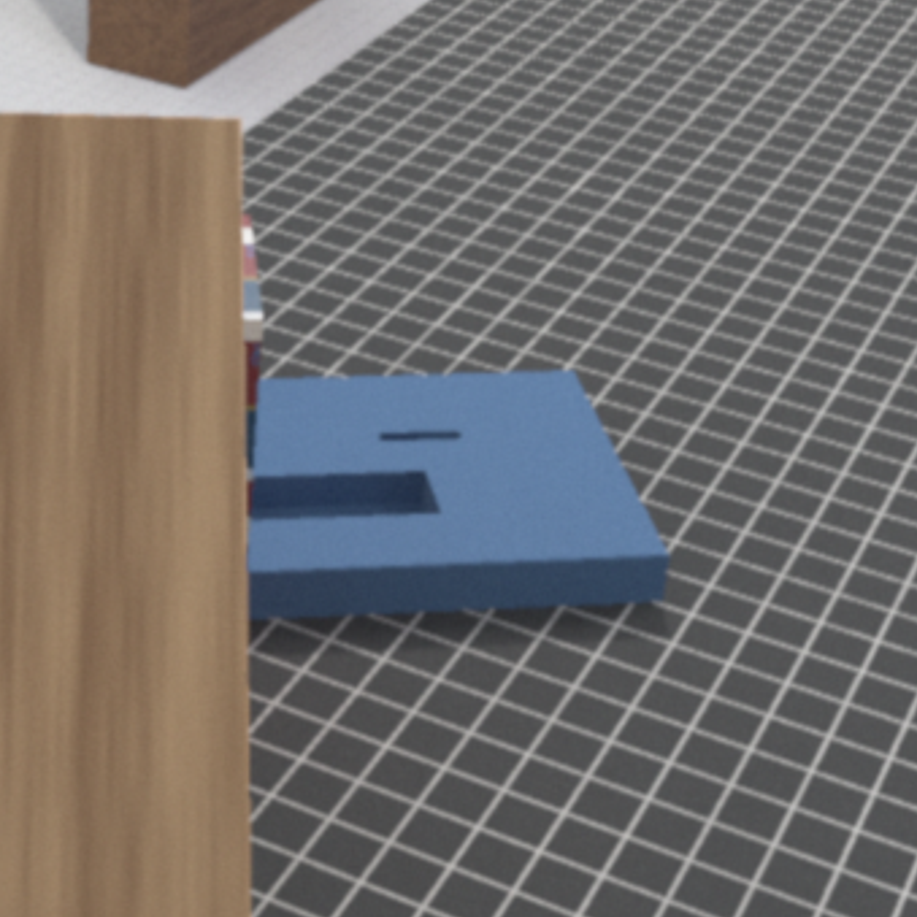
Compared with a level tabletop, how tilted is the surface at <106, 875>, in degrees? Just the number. 38
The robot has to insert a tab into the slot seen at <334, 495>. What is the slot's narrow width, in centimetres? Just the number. 2
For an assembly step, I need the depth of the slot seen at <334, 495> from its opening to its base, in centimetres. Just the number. 1
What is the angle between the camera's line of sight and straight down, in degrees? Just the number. 58
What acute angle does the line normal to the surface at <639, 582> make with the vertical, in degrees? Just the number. 90
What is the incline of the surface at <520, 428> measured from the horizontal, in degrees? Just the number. 0
